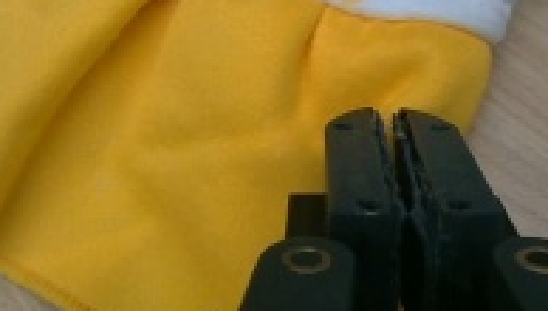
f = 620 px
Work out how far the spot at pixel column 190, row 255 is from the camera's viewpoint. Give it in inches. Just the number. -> 3.9
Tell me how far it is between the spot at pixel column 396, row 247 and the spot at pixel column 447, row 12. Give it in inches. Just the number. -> 2.0
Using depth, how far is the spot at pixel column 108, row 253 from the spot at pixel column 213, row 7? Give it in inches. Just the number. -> 1.9
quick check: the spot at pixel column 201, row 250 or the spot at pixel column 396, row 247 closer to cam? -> spot at pixel column 396, row 247
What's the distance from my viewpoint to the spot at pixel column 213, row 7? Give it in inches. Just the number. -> 4.5
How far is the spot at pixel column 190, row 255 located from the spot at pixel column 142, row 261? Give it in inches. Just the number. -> 0.3
